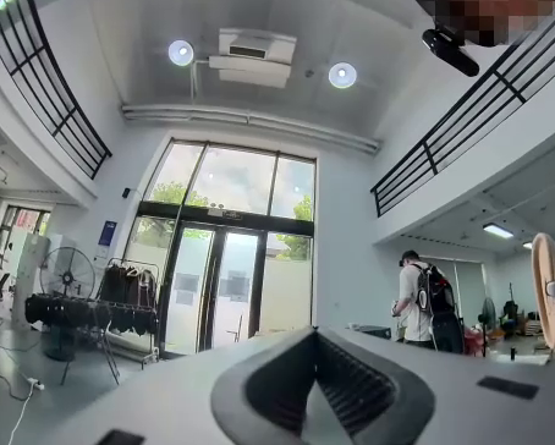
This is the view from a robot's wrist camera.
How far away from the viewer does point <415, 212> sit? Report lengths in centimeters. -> 226.1 centimeters from the camera.
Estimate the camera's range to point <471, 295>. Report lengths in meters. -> Its depth is about 3.086 meters.
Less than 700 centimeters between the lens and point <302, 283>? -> yes
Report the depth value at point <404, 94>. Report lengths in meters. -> Depth: 2.753 meters.
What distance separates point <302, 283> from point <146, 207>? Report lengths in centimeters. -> Around 332.3 centimeters.
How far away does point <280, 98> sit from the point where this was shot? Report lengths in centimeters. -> Roughly 421.4 centimeters from the viewpoint.
